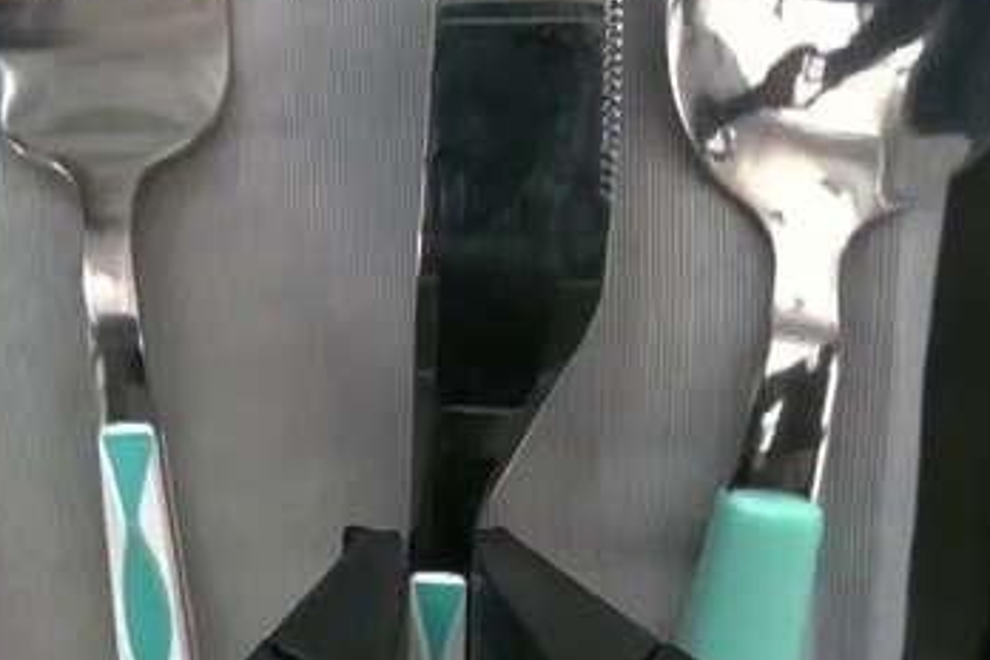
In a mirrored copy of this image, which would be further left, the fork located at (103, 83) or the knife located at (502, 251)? the knife
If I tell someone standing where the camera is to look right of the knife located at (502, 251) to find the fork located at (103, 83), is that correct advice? no
